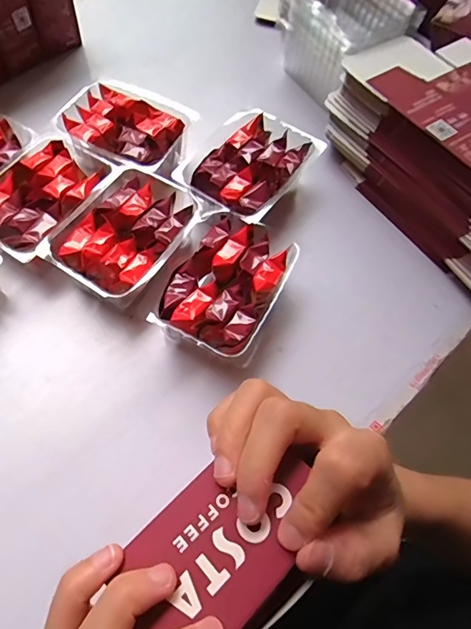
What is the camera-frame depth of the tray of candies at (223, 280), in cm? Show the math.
Opposite edges: (257, 224), (199, 348)
Actual size across the line of sight ≈ 10.9 cm
Size in the image = √((257 − 199)² + (348 − 224)²) = 137 px
Focal length ≈ 420 px
Depth = focal length × actual size / size in the image = 420 × 10.9 / 137 = 33.4 cm
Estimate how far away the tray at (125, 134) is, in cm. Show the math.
Opposite edges: (60, 109), (184, 158)
Actual size across the line of sight ≈ 12.9 cm
Size in the image = √((184 − 60)² + (158 − 109)²) = 133 px
Depth = focal length × actual size / size in the image = 420 × 12.9 / 133 = 40.7 cm
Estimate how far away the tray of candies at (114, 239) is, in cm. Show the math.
Opposite edges: (168, 181), (81, 285)
Actual size across the line of sight ≈ 11.6 cm
Size in the image = √((168 − 81)² + (285 − 181)²) = 136 px
Depth = focal length × actual size / size in the image = 420 × 11.6 / 136 = 35.8 cm
